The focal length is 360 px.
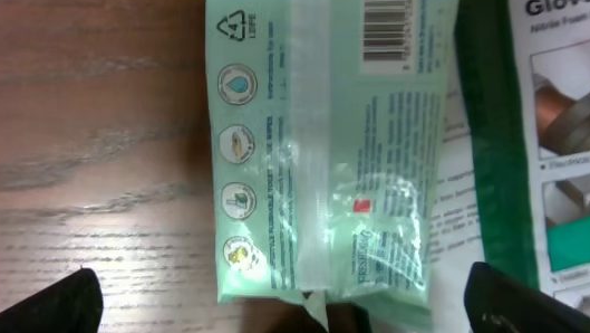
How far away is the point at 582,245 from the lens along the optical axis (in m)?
0.143

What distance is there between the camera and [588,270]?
0.146m

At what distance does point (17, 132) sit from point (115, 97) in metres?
0.036

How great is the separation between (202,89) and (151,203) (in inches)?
1.86

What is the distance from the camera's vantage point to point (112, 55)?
12.0 centimetres

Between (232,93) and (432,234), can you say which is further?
(432,234)

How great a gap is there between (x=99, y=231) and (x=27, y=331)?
7.0 centimetres

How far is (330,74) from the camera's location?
0.354 ft

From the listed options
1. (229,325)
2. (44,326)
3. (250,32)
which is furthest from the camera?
(229,325)

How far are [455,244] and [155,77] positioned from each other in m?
0.127

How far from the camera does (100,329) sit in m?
0.144

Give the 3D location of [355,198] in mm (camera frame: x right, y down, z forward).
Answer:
(19, 10, 115)

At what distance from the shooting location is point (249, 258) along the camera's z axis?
120 mm

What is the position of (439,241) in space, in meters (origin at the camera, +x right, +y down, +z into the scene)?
(0.055, 0.029, 0.142)

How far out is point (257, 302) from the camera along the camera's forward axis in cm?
15.2

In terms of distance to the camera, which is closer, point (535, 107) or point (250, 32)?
point (250, 32)

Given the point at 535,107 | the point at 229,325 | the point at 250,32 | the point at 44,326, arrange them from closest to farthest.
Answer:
the point at 44,326 → the point at 250,32 → the point at 535,107 → the point at 229,325

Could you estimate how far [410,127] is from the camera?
4.46 inches

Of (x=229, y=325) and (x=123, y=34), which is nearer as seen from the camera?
(x=123, y=34)

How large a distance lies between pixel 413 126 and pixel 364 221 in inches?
1.32

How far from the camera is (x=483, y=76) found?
12.4cm

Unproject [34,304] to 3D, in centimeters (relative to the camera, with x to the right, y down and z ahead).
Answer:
(-5.4, 2.8, 7.1)

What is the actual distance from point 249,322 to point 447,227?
0.090 m
